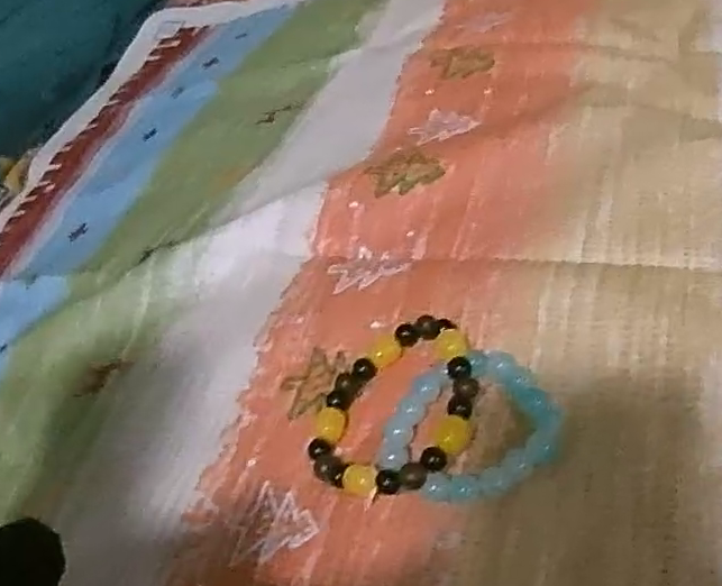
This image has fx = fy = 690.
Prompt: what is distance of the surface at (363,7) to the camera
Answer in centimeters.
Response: It's roughly 61.6 cm from the lens.

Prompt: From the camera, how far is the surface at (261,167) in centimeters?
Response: Maybe 45.0 cm.

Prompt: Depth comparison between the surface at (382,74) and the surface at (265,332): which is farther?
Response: It would be the surface at (382,74).

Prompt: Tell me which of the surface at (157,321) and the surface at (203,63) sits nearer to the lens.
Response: Looks like the surface at (157,321).

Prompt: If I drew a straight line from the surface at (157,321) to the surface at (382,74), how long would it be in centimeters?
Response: That's roughly 24.2 cm.

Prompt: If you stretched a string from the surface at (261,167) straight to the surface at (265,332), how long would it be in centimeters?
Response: The distance is about 15.3 cm.

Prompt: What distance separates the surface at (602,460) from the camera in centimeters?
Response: I'd estimate 23.0 cm.

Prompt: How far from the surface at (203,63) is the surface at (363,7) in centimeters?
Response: About 16.1 cm apart.

